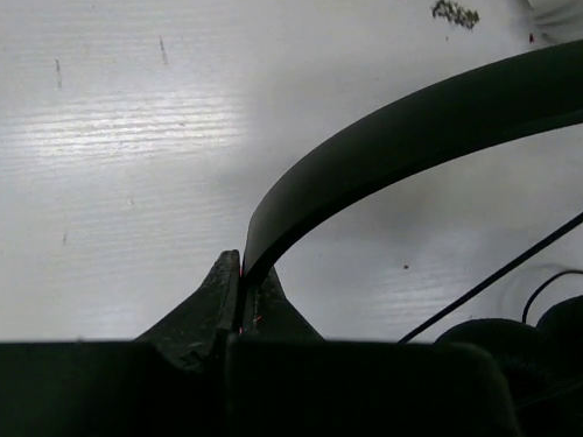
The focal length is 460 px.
How much distance separates the camera from the headband @ (419, 125) (centimeters)? Use a full sentence.
Answer: The distance from the camera to the headband @ (419, 125) is 9.5cm.
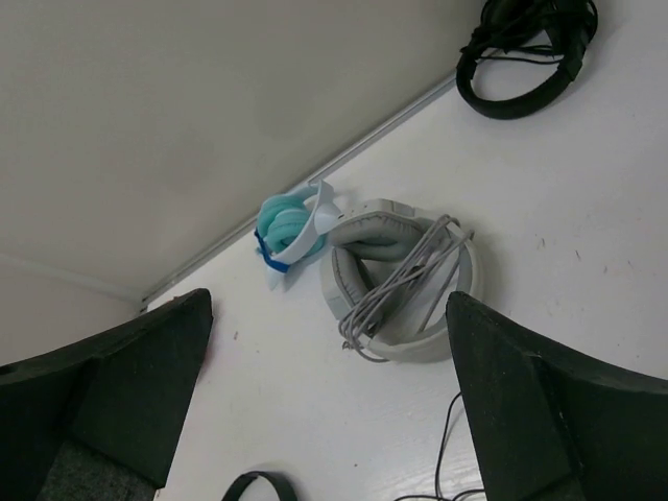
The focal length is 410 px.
How much distance separates the camera from the back wall @ (157, 104) (centimeters)? Use a full sentence.
Answer: The distance from the camera to the back wall @ (157, 104) is 60.5cm.
